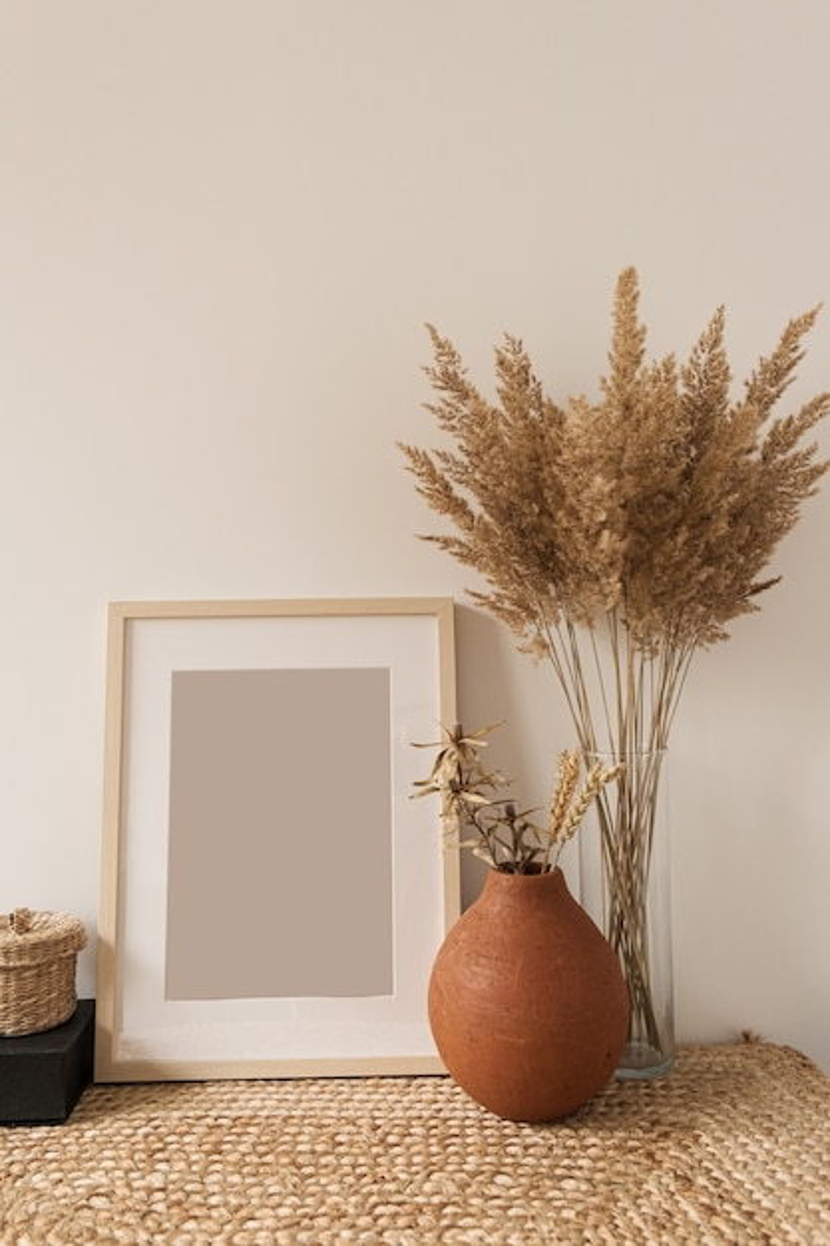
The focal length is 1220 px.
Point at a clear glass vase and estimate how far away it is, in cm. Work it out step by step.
Location: (635, 900)
Endpoints: (623, 753), (647, 1075)
Span in the image = √((647 − 623)² + (1075 − 753)²) = 323 px
Real span ≈ 28.8 cm
Depth = focal length × real span ÷ span in the image = 1220 × 28.8 ÷ 323 = 108.8 cm
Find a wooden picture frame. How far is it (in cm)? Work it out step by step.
Location: (271, 836)
Endpoints: (251, 1075), (295, 602)
Span in the image = √((295 − 251)² + (1075 − 602)²) = 475 px
Real span ≈ 43.9 cm
Depth = focal length × real span ÷ span in the image = 1220 × 43.9 ÷ 475 = 112.8 cm
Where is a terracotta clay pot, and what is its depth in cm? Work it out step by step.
Location: (528, 1000)
Endpoints: (516, 874), (540, 1121)
Span in the image = √((540 − 516)² + (1121 − 874)²) = 248 px
Real span ≈ 20.0 cm
Depth = focal length × real span ÷ span in the image = 1220 × 20.0 ÷ 248 = 98.4 cm
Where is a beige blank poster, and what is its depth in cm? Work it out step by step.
Location: (281, 832)
Endpoints: (273, 996), (289, 669)
Span in the image = √((289 − 273)² + (996 − 669)²) = 327 px
Real span ≈ 30.2 cm
Depth = focal length × real span ÷ span in the image = 1220 × 30.2 ÷ 327 = 112.7 cm
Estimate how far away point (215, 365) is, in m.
1.191
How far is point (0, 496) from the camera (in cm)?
117.9
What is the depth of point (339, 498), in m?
1.185
